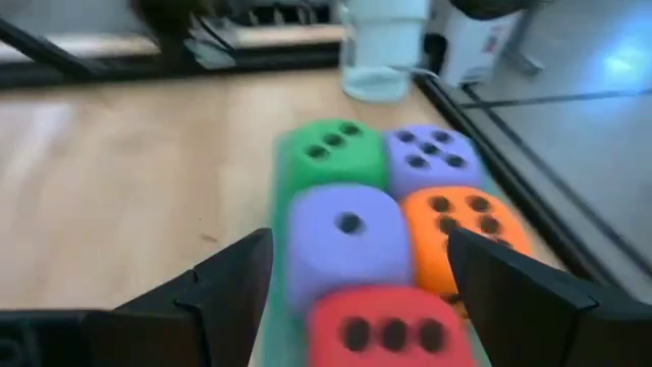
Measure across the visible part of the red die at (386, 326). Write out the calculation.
True size ≈ 8.0 cm
Opposite edges: (311, 326), (462, 326)
Size in the image = 462 − 311 = 151 px
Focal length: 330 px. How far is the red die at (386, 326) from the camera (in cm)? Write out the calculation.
Distance = focal length × true size ÷ size in the image = 330 × 8.0 ÷ 151 = 17.5 cm
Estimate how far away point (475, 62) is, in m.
2.126
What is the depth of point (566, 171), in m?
1.653
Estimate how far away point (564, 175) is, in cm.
163.4
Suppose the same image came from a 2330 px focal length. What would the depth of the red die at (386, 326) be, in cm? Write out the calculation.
Distance = focal length × true size ÷ size in the image = 2330 × 8.0 ÷ 151 = 123.4 cm
